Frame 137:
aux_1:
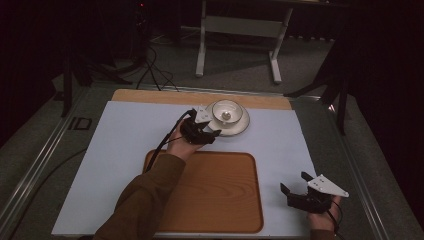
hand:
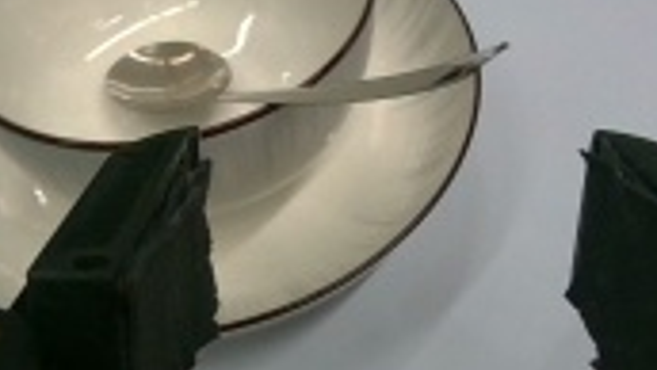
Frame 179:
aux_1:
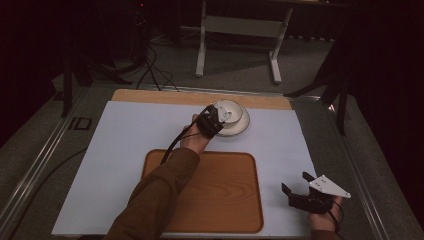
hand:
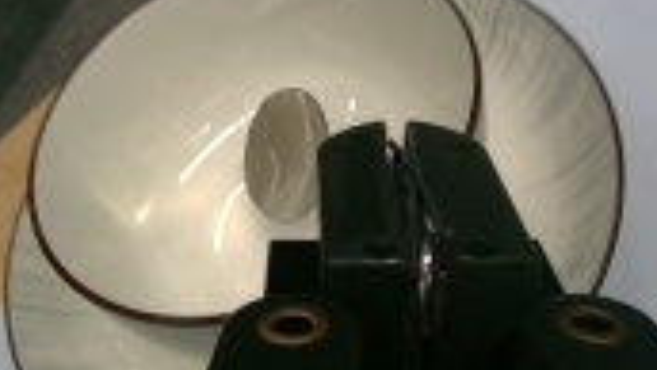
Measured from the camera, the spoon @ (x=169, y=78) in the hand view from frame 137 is 25.4 cm away.
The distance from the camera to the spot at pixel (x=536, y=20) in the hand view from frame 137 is 30.2 cm.
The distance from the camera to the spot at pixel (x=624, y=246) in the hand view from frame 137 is 9.4 cm.
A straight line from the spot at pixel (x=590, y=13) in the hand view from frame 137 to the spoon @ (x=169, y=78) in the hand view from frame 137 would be 15.5 cm long.
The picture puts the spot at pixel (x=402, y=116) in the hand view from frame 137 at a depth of 25.3 cm.
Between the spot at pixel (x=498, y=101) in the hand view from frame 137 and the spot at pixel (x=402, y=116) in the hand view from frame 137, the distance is 4.4 cm.
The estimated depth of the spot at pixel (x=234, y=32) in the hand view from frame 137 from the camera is 26.5 cm.
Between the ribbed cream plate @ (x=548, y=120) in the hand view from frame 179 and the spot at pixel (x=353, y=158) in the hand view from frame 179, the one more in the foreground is the spot at pixel (x=353, y=158) in the hand view from frame 179.
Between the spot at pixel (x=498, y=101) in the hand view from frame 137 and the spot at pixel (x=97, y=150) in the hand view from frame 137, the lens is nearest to the spot at pixel (x=97, y=150) in the hand view from frame 137.
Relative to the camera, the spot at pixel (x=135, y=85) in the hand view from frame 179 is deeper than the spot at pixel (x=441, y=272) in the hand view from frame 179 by 15.0 cm.
